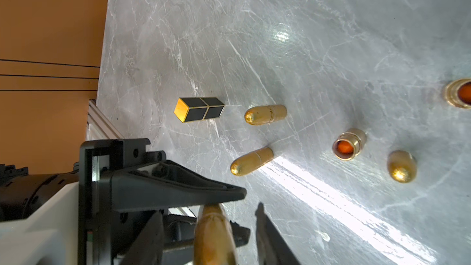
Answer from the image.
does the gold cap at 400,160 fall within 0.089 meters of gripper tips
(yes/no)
No.
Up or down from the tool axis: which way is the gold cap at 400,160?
down
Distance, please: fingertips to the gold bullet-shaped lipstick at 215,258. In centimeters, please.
1.1
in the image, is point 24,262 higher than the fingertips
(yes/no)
No.
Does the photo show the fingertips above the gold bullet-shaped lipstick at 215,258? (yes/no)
Yes.
